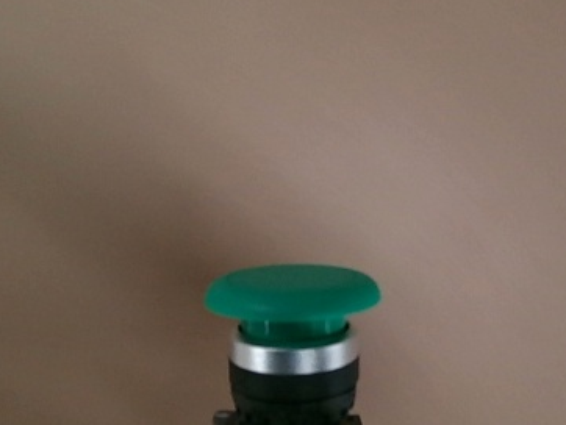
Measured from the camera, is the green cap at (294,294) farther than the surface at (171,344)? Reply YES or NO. NO
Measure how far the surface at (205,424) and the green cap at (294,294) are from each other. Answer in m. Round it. Approximately 0.22 m.
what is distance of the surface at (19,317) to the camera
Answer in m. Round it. That's 0.33 m.
